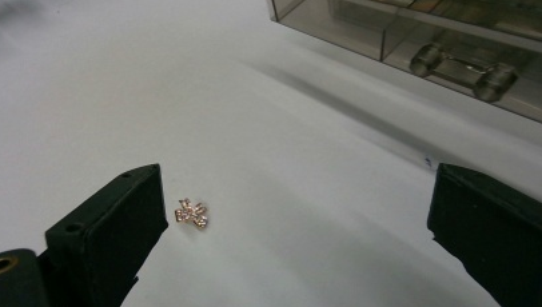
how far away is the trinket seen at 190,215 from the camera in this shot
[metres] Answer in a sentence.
In this image, the depth of the trinket seen at 190,215 is roughly 0.150 m.
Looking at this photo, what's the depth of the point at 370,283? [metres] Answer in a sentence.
The depth of the point at 370,283 is 0.118 m.
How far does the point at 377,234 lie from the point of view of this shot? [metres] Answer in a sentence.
Along the camera's viewing axis, the point at 377,234 is 0.129 m out.
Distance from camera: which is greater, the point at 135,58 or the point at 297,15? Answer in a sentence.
Of the point at 135,58 and the point at 297,15, the more distant from the viewpoint is the point at 135,58.
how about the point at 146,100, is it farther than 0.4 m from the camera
Nope.
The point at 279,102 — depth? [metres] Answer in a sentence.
From the lens, the point at 279,102 is about 0.188 m away.
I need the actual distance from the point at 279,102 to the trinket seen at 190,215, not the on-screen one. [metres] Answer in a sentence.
The Euclidean distance from the point at 279,102 to the trinket seen at 190,215 measures 0.089 m.
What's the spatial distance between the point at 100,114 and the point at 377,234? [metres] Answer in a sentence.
The actual distance between the point at 100,114 and the point at 377,234 is close to 0.204 m.
